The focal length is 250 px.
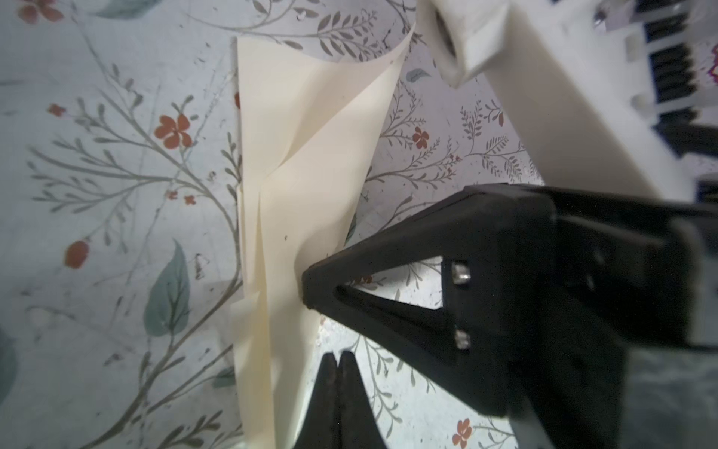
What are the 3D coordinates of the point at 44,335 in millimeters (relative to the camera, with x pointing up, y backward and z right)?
(-33, -77, -91)

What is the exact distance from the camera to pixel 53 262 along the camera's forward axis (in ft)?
0.260

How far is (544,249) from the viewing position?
0.068 meters

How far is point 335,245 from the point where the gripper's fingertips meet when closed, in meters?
0.052

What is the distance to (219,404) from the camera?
0.328 feet

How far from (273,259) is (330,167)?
0.050 meters

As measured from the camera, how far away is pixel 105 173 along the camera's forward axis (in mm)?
86

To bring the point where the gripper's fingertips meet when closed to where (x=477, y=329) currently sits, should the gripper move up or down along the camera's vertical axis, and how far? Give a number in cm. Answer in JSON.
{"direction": "up", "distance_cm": 2.0}

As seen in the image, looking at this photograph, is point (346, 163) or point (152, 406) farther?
point (346, 163)

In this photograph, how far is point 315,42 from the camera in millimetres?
129

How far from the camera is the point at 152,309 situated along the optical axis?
0.091 meters

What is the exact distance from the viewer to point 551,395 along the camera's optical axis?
0.218 feet

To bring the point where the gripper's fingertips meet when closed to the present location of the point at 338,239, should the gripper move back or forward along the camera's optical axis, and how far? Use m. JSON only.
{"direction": "forward", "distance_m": 0.035}

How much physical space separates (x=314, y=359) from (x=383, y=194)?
8.9 cm

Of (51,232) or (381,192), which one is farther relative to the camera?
(381,192)

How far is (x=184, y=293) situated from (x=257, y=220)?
3.8 centimetres

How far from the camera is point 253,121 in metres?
0.111

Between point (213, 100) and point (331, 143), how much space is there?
0.055 meters

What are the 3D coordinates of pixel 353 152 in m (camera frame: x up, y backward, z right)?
(0.035, -0.134, 0.008)

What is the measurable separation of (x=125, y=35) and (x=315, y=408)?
13.4 cm

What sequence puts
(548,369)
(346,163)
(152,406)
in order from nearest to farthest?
(548,369)
(152,406)
(346,163)

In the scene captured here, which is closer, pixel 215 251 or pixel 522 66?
pixel 522 66

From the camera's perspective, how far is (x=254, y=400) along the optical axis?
0.106m

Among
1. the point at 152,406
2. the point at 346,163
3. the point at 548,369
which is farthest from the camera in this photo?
the point at 346,163

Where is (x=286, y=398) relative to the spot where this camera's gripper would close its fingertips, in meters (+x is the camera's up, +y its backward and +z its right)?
(-0.011, -0.001, -0.019)

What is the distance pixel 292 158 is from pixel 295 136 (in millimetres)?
11

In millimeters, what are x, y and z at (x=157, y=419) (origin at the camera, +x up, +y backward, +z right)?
(-66, -90, -65)
